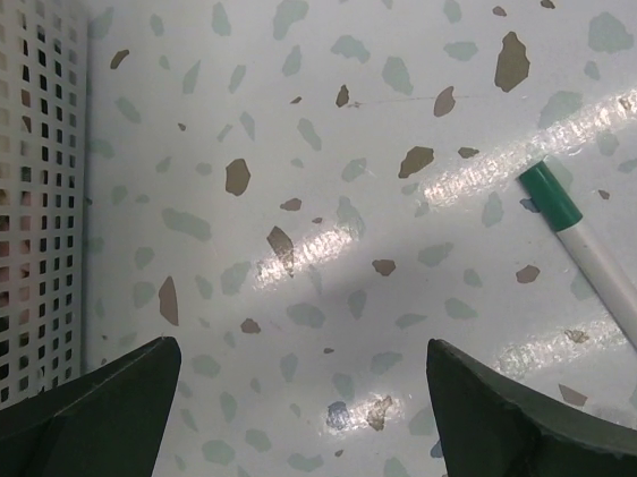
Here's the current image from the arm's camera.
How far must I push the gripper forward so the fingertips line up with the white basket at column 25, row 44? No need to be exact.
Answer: Approx. 12cm.
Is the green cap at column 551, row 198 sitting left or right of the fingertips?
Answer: Right, as far as I can tell.
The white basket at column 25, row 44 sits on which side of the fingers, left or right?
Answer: left
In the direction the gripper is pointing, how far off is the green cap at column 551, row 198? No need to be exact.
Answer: 7cm.
